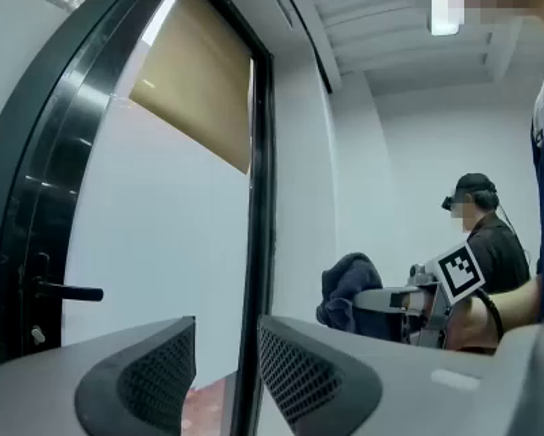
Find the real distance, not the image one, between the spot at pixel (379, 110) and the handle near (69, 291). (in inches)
80.1
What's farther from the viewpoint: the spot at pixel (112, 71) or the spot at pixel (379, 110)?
spot at pixel (379, 110)
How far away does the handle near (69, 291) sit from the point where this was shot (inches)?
8.5
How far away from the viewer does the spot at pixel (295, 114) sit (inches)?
42.9
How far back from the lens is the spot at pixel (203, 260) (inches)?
23.9
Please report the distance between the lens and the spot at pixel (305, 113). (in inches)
42.5
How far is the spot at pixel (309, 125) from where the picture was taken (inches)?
41.5
